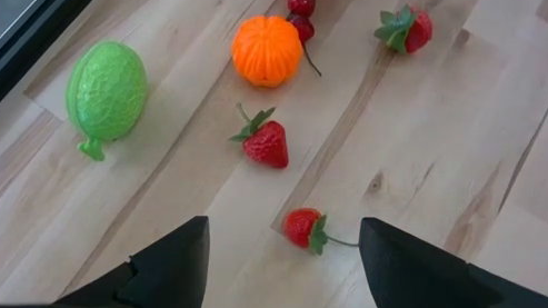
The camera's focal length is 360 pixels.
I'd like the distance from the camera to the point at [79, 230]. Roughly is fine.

25 cm or so.

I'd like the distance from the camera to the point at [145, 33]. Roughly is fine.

29 cm or so.

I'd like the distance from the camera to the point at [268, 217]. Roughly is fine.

25 cm or so.

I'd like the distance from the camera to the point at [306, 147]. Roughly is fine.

27 cm or so.

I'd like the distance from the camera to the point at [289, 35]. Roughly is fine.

26 cm or so.

